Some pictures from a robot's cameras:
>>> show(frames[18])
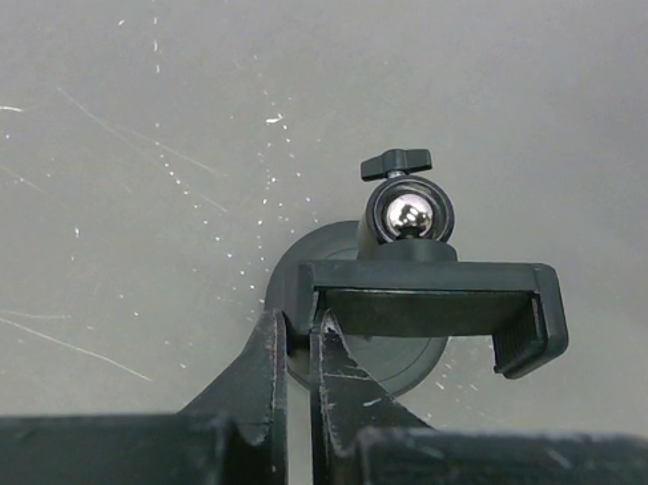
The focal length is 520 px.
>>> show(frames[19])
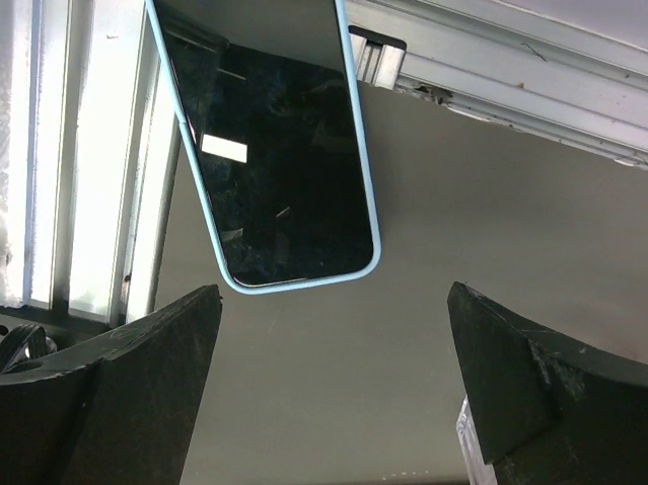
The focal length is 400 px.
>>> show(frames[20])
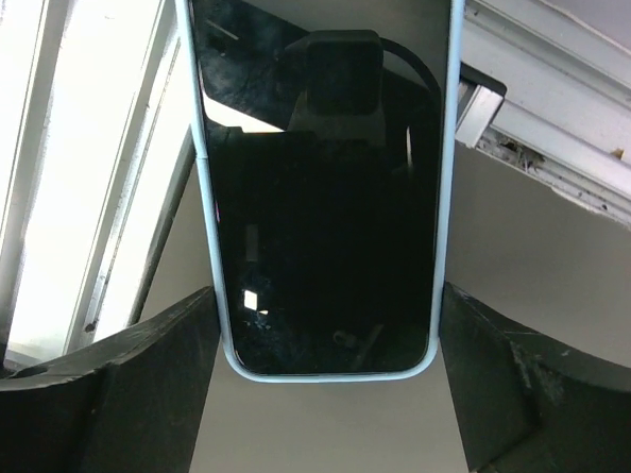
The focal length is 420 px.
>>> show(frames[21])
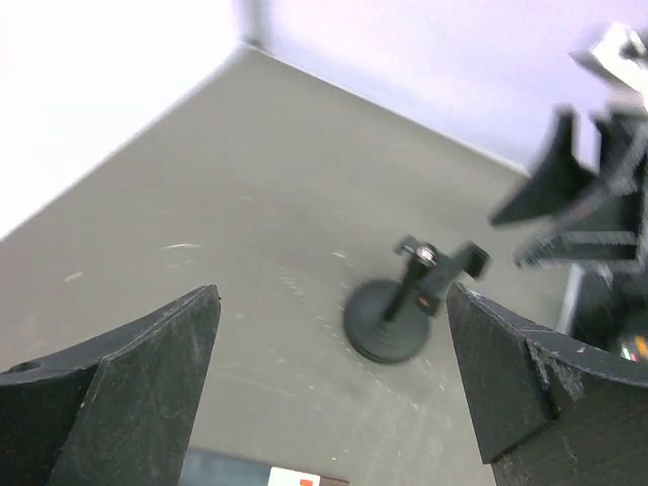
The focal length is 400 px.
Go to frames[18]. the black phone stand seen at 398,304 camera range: 14.0 cm
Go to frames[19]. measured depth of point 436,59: 19.9 cm
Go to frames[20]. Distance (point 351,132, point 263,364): 8.4 cm
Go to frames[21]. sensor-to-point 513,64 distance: 64.7 cm
